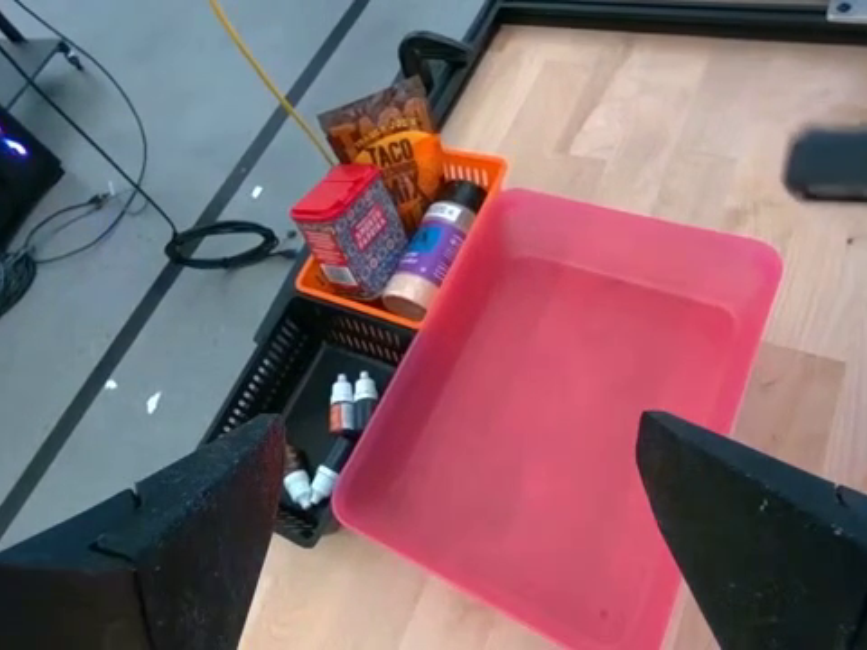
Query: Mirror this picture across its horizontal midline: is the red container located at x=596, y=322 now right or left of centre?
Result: right
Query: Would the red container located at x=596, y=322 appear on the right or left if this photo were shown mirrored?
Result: left
